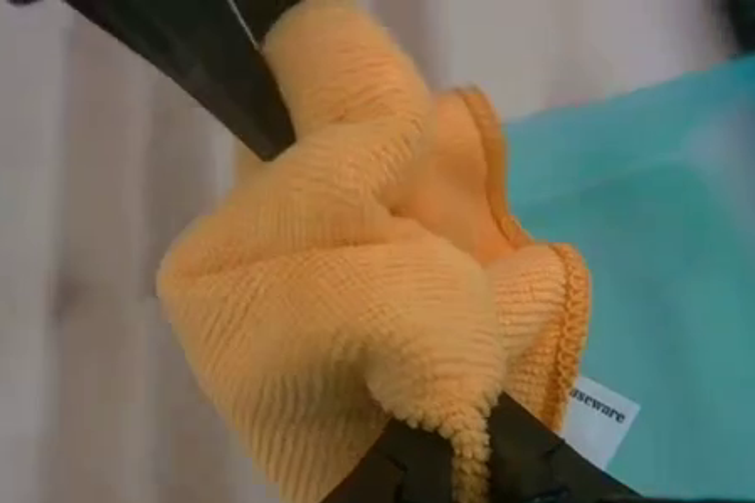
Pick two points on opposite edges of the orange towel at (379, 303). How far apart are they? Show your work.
Actual span ≈ 8.8 cm
Opposite edges: (289, 500), (477, 93)
Span in the image = sqrt((477 - 289)^2 + (500 - 93)^2) = 448 px
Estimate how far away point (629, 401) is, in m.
0.260
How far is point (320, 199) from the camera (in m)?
0.101
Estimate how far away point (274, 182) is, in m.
0.106
